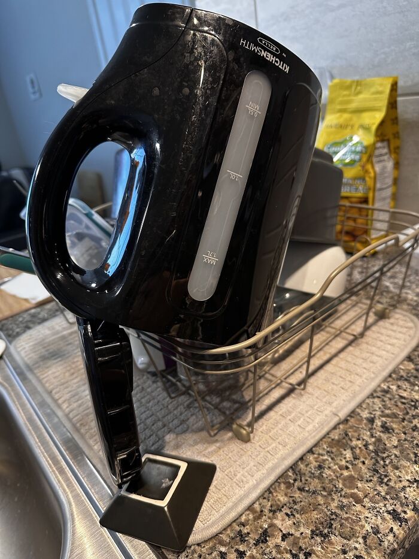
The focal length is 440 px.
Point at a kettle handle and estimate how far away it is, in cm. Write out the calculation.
Position in the image: (58, 193)
Edge pixels: (64, 305), (111, 87)
Apparent size = √((111 - 64)² + (305 - 87)²) = 223 px
Actual size ≈ 13.6 cm
Depth = focal length × actual size / apparent size = 440 × 13.6 / 223 = 26.8 cm
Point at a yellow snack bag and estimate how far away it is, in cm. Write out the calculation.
Position in the image: (363, 153)
Edge pixels: (361, 79), (365, 245)
Apparent size = √((365 - 361)² + (245 - 79)²) = 166 px
Actual size ≈ 22.0 cm
Depth = focal length × actual size / apparent size = 440 × 22.0 / 166 = 58.3 cm
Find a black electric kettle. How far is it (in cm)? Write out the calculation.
Position in the image: (178, 194)
Edge pixels: (117, 482), (228, 18)
Apparent size = √((228 - 117)² + (482 - 18)²) = 477 px
Actual size ≈ 29.8 cm
Depth = focal length × actual size / apparent size = 440 × 29.8 / 477 = 27.5 cm
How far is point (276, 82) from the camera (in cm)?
27.3
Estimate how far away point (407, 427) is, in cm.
34.2
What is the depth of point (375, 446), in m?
0.328
